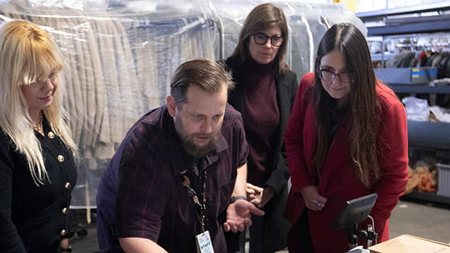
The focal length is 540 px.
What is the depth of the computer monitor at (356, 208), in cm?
167.0
